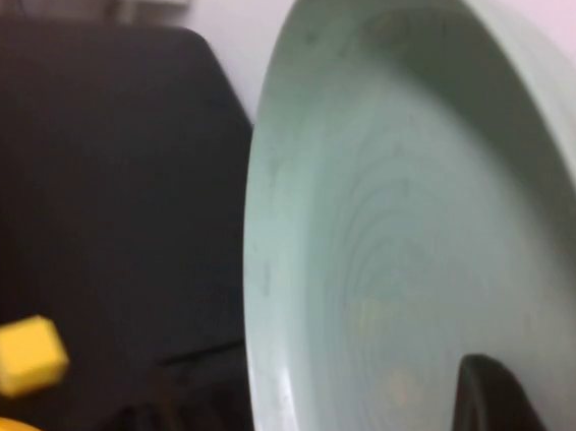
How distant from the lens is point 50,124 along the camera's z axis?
569 mm

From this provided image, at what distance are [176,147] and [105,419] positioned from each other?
0.285 m

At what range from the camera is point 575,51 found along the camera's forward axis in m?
0.441

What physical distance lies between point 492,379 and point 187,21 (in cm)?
78.2

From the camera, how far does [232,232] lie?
23.13 inches

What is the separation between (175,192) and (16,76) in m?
0.182

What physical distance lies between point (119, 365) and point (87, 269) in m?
0.086

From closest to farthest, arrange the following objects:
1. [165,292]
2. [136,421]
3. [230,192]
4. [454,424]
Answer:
[454,424] < [136,421] < [165,292] < [230,192]

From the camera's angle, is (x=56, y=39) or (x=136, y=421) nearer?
(x=136, y=421)

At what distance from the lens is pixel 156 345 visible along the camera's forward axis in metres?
0.482

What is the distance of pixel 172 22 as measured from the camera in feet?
2.694

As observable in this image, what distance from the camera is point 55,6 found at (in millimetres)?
730

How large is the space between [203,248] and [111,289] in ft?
0.315

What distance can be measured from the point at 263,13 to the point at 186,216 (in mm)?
269

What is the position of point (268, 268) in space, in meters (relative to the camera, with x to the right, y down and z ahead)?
(-0.007, 0.020, 0.226)

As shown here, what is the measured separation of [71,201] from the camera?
20.80 inches

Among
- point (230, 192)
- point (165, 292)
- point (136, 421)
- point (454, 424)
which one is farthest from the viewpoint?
point (230, 192)

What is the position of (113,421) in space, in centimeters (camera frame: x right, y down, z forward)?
(-12.2, 14.4, 43.0)

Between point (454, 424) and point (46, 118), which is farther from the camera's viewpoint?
point (46, 118)

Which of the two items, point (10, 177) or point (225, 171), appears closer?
point (10, 177)

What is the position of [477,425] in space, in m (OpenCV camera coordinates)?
(0.029, 0.032, 0.093)

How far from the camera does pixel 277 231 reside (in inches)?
8.77

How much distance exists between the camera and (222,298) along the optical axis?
1.760ft
